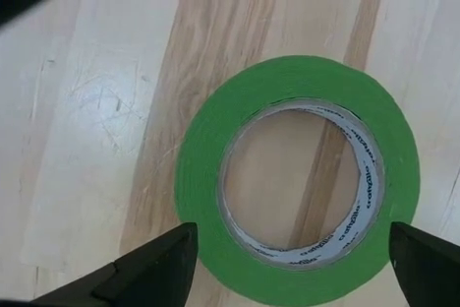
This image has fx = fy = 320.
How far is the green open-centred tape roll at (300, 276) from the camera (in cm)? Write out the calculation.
Real size ~ 13.4 cm
Opposite edges: (244, 71), (353, 289)
Apparent size = sqrt((353 - 244)**2 + (289 - 71)**2) = 244 px
Distance from the camera = focal length * real size / apparent size = 320 * 13.4 / 244 = 17.6 cm
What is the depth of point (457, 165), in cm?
19.8
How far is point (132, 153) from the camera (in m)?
0.165
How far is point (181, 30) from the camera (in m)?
0.160
